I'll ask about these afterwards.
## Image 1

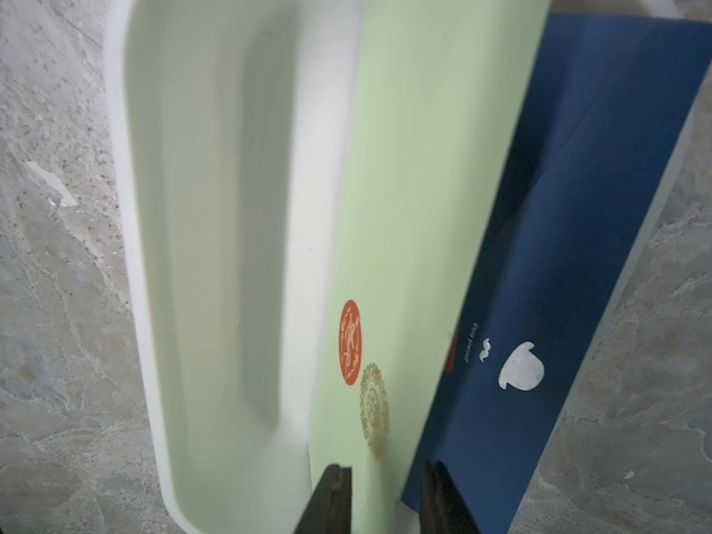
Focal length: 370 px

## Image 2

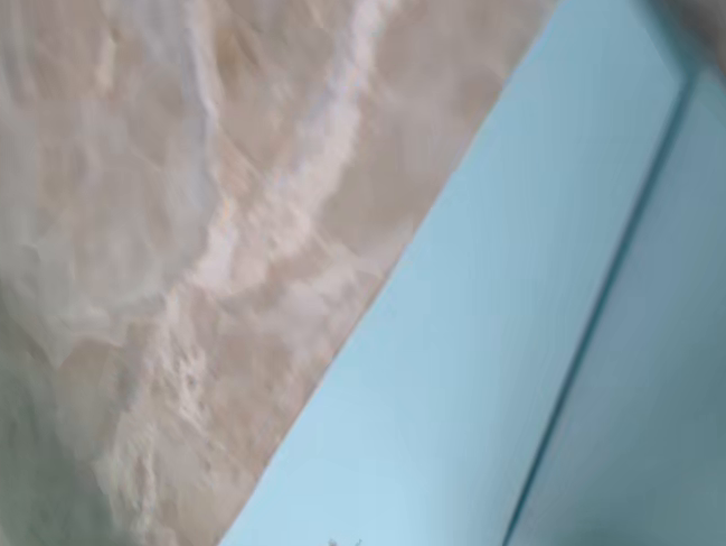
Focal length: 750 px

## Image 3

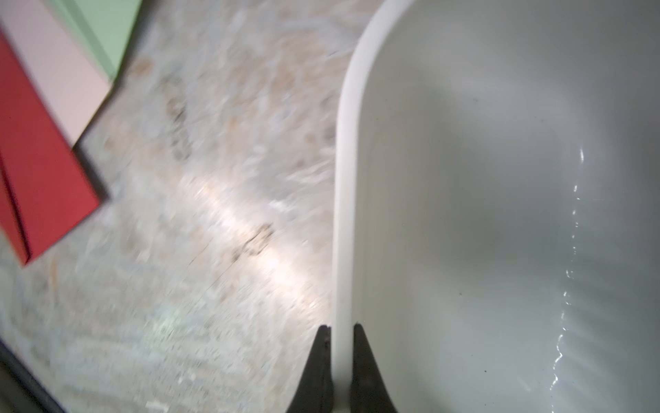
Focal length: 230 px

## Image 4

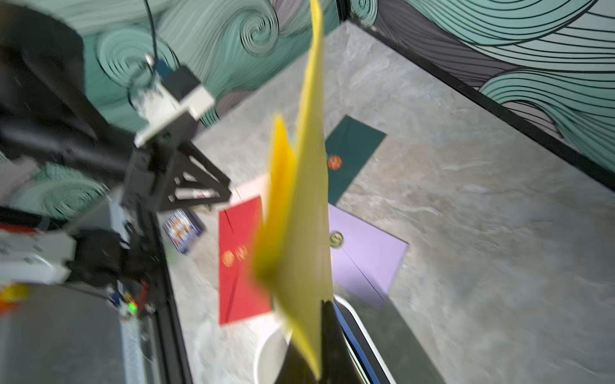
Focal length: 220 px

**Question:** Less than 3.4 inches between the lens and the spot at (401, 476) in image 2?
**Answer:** no

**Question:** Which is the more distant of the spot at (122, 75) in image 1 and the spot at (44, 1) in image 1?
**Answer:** spot at (44, 1) in image 1

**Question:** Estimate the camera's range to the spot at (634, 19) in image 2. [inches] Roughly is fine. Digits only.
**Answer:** 3

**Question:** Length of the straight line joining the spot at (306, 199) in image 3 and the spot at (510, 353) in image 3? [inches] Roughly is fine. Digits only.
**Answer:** 6

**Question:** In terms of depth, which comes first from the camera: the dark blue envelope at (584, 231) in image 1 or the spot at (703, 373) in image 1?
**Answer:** dark blue envelope at (584, 231) in image 1

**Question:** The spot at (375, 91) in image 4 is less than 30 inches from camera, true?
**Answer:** yes

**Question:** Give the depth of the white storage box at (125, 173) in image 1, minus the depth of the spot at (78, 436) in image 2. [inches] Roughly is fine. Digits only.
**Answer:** -4

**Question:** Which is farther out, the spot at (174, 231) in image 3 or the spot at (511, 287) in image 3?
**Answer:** spot at (174, 231) in image 3

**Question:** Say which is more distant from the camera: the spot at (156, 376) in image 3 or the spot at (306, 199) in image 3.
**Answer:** spot at (156, 376) in image 3

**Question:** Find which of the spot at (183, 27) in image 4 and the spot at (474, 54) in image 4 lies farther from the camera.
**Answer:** spot at (183, 27) in image 4

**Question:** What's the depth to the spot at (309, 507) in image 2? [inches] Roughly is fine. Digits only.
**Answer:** 5

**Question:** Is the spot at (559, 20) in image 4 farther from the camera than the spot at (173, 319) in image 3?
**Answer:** yes

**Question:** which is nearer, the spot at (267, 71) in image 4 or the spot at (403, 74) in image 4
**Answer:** spot at (403, 74) in image 4

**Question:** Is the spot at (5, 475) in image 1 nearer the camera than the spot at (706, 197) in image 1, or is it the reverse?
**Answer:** spot at (706, 197) in image 1

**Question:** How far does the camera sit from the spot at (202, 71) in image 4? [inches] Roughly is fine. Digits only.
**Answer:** 23

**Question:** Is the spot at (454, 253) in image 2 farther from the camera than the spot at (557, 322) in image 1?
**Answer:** no

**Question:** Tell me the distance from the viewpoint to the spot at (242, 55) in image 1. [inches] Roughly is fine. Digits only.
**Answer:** 6

